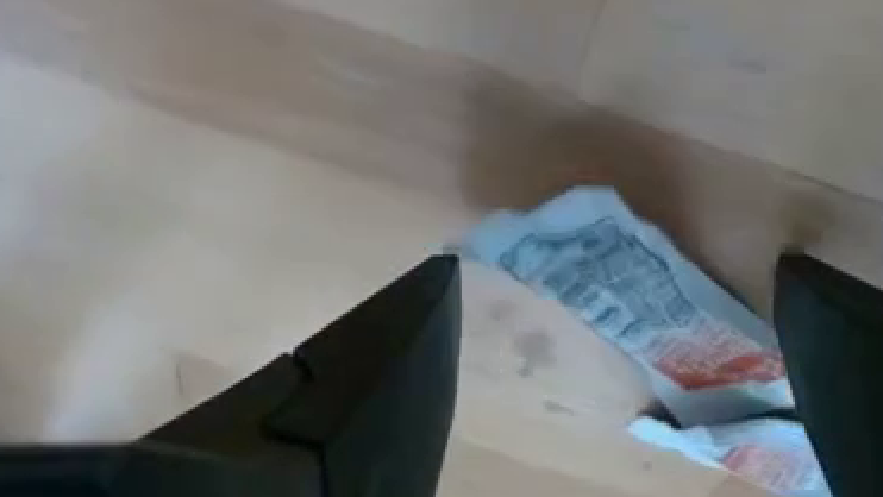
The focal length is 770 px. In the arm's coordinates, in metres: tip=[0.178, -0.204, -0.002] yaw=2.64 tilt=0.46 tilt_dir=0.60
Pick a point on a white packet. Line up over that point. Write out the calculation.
White packet: at (615, 293)
Going straight down, the gripper lands at: (618, 265)
Gap right in the picture ≈ 0.000 m
Gap up in the picture ≈ -0.007 m
Picture right, in the arm's axes = (cos(yaw), sin(yaw)) = (cos(2.64), sin(2.64)) = (-0.877, 0.481)
Picture up, in the arm's axes = (-sin(yaw), cos(yaw)) = (-0.481, -0.877)
Move = gap right × picture right + gap up × picture up = 0.000 × (-0.877, 0.481) + (-0.007) × (-0.481, -0.877) = (0.003, 0.006) m
Target = tip + move = (0.178, -0.204) + (0.003, 0.006) = (0.181, -0.198) m
Length of the move = √(0.003² + 0.006²) = 0.007 m
Lined up to begin with (within 0.02 m)? 0.007 < 0.02, so yes
